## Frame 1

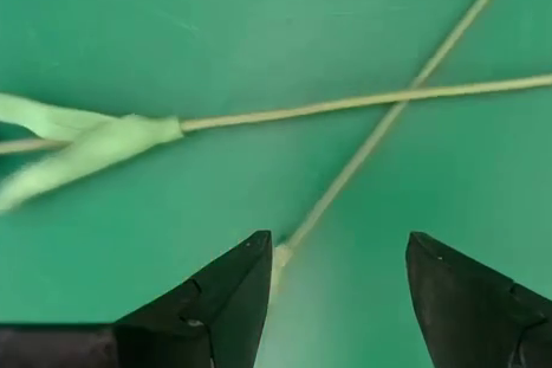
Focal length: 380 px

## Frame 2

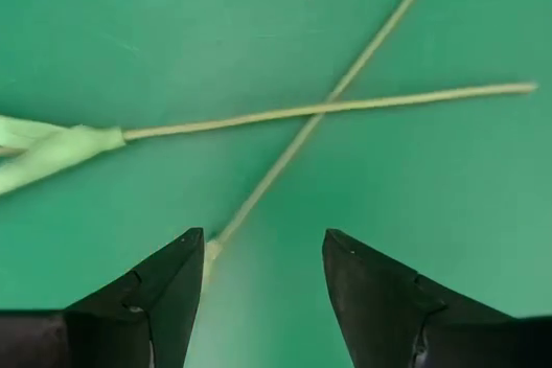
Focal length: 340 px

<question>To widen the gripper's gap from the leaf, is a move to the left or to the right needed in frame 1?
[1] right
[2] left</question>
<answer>[1] right</answer>
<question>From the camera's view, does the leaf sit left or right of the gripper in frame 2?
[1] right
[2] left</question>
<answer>[2] left</answer>
